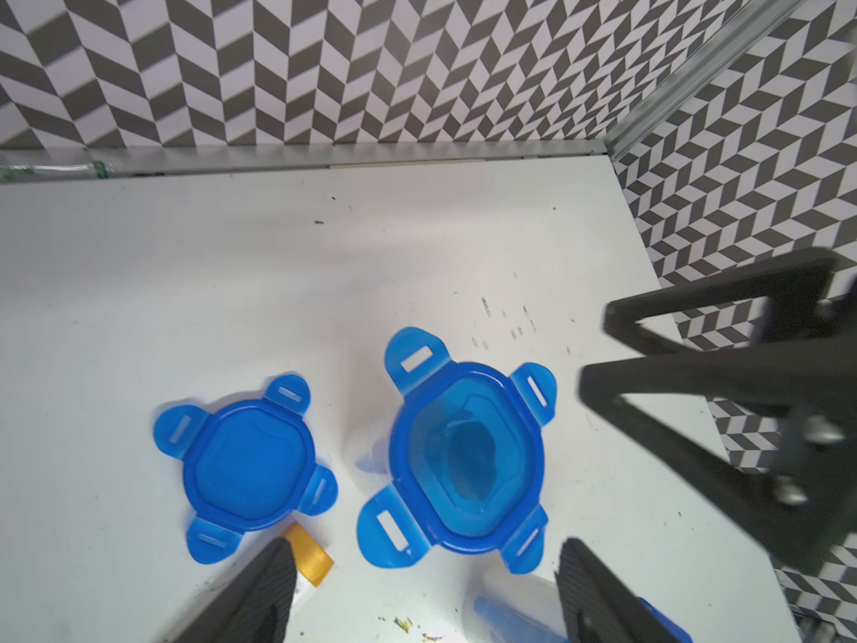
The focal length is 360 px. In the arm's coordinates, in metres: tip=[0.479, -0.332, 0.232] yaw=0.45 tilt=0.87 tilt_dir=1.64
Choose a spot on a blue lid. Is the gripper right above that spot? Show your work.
Blue lid: pixel (251, 474)
Spot straight below the gripper: (301, 499)
Error right in the picture ≈ -0.037 m
Error up in the picture ≈ 0.017 m
Picture right, in the arm's axes = (cos(yaw), sin(yaw)) = (cos(0.45), sin(0.45)) = (0.900, 0.435)
Picture up, in the arm's axes = (-sin(yaw), cos(yaw)) = (-0.435, 0.900)
Move = error right · picture right + error up · picture up = -0.037 · (0.900, 0.435) + 0.017 · (-0.435, 0.900) = (-0.041, -0.001) m
Target = tip + move = (0.479, -0.332) + (-0.041, -0.001) = (0.438, -0.333) m
Distance to move = √((-0.041)² + (-0.001)²) = 0.041 m
Lined up (within 0.02 m)? 0.041 ≥ 0.02, so no
